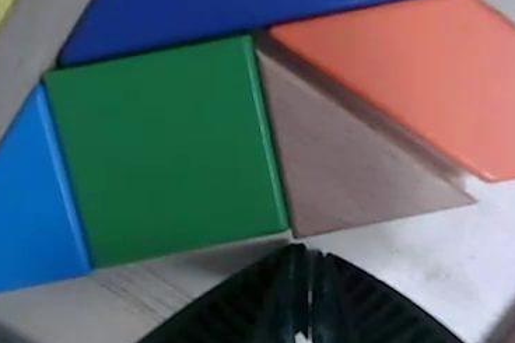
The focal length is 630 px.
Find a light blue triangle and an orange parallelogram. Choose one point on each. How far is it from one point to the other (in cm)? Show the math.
Light blue triangle: pixel (2, 233), depth ≈ 11.1 cm
Orange parallelogram: pixel (462, 83), depth ≈ 11.3 cm
Gap in the image plane ≈ 8.6 cm
Depth gap = 11.3 − 11.1 = 0.2 cm
Distance = √(gap in the image plane² + depth gap²) = √(8.6² + 0.2²) = 8.6 cm
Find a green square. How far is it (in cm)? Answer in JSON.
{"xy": [161, 147], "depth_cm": 11.1}
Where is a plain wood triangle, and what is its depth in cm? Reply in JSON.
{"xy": [344, 168], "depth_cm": 11.3}
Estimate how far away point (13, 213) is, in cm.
11.1
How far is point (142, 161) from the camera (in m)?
0.111
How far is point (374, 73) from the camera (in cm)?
11.1
